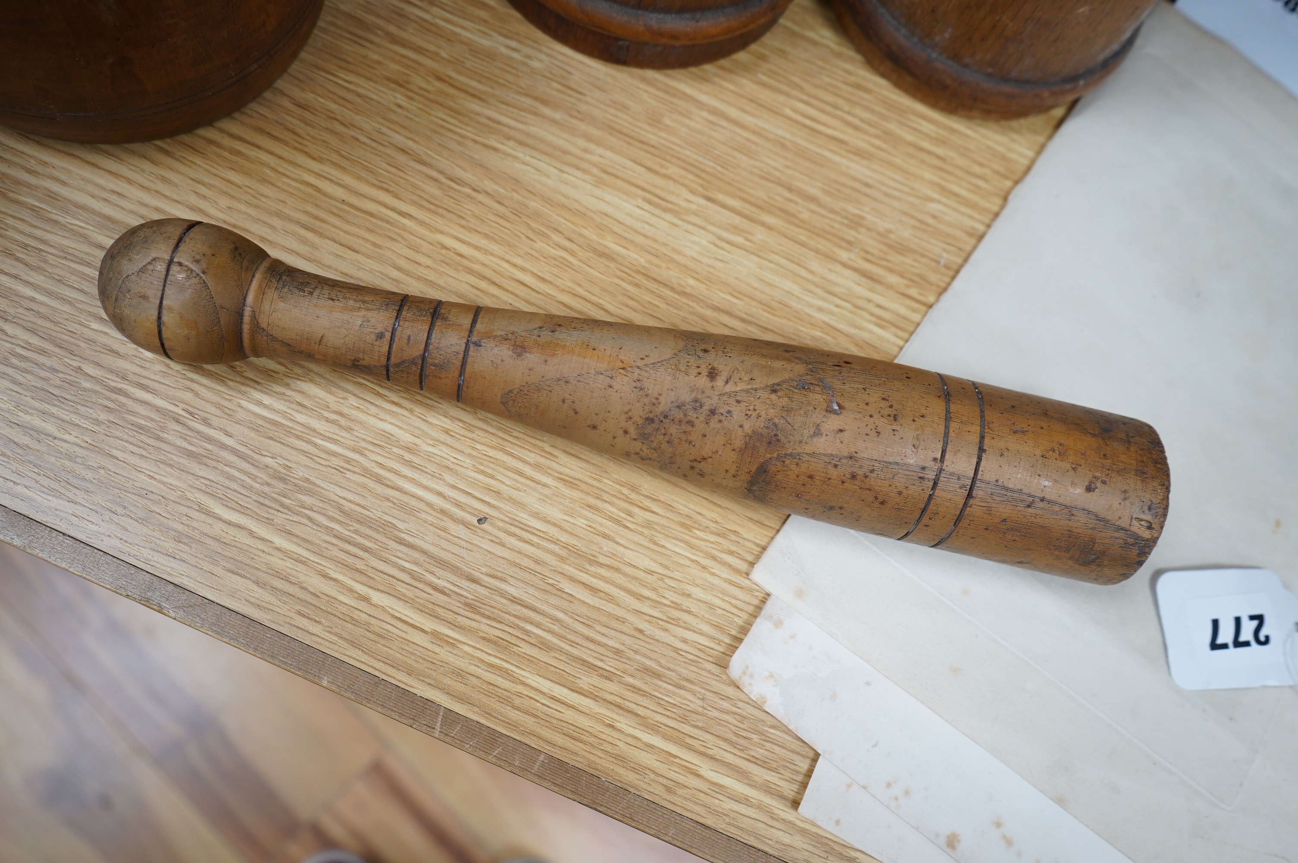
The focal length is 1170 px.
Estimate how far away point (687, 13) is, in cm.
39.8
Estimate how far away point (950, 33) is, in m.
0.410
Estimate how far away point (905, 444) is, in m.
0.327
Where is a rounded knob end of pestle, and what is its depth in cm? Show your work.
Position in the image: (181, 288)
Opposite edges: (99, 266), (243, 305)
Apparent size = sqrt((243 - 99)^2 + (305 - 266)^2) = 149 px
Real size: about 4.2 cm
Distance from the camera = focal length * real size / apparent size = 1170 * 4.2 / 149 = 33.0 cm
